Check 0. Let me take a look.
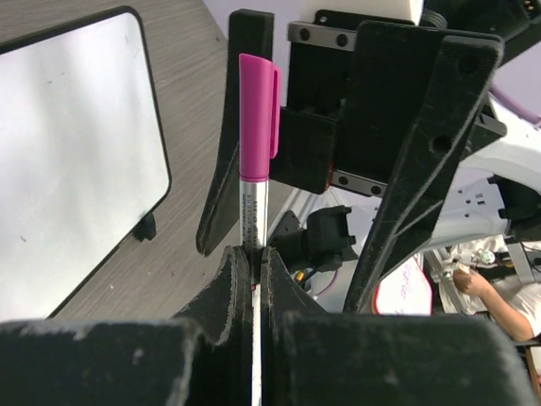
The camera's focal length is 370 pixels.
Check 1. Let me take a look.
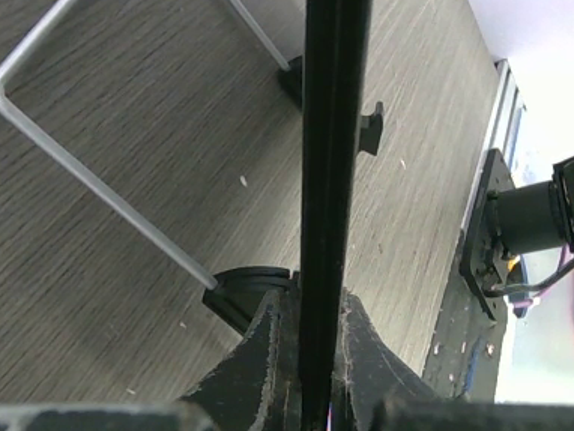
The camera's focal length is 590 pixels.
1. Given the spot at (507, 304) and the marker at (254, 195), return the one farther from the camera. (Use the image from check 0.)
spot at (507, 304)
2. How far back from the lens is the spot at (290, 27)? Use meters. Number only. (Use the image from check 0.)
0.191
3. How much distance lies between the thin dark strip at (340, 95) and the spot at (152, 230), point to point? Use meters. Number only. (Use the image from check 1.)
0.174
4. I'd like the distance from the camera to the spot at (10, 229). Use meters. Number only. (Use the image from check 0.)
0.257
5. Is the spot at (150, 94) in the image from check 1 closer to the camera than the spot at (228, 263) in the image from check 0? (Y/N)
N
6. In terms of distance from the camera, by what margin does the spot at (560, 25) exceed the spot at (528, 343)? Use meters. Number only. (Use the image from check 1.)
0.113
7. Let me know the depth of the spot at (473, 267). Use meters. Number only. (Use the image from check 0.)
1.472
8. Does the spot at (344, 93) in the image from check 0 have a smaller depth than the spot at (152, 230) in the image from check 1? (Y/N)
Y
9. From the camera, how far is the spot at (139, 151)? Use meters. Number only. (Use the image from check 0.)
0.380
